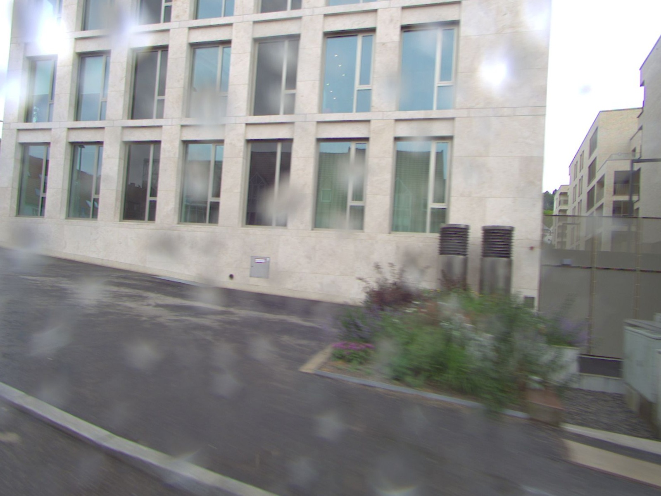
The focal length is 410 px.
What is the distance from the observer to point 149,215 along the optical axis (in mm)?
16222

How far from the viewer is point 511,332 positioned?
15.5 ft

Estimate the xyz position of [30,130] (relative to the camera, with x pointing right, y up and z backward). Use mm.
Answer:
(-13186, 4955, -17481)

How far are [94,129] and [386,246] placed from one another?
513 inches

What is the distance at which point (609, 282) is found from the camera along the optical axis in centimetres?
1235

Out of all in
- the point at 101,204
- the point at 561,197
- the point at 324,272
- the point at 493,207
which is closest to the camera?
the point at 493,207

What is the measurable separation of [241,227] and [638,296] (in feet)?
42.0

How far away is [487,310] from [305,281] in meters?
9.18

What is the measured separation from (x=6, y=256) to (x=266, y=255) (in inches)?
387

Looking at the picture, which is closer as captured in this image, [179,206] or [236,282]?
[236,282]

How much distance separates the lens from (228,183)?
1522 cm

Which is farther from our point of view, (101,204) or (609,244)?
(101,204)

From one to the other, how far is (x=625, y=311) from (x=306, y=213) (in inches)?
398

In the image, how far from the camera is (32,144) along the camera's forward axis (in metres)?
17.5

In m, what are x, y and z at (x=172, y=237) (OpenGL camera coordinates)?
(-6.13, 0.40, -15.57)

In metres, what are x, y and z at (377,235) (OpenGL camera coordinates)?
(1.57, 0.39, -13.89)

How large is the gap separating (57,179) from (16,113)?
12.4 ft

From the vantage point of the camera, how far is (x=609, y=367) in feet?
35.5

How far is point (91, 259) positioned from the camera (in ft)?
53.6

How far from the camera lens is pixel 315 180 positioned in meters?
14.8

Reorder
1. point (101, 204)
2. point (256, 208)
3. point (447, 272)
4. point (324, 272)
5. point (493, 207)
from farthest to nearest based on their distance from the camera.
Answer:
1. point (101, 204)
2. point (256, 208)
3. point (324, 272)
4. point (493, 207)
5. point (447, 272)

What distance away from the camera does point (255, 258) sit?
14727mm

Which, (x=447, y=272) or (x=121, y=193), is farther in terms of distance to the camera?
(x=121, y=193)
